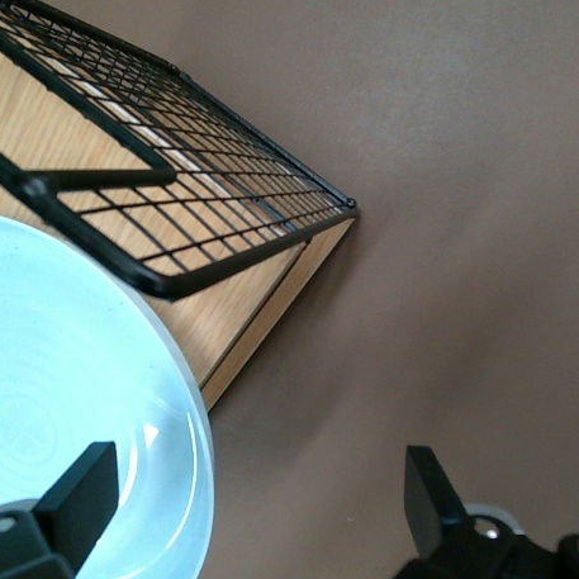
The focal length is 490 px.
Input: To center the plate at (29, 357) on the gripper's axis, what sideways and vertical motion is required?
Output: Move the gripper 9.5 centimetres to the left and 2.5 centimetres up.
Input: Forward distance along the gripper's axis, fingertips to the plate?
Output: Around 3.3 centimetres forward.
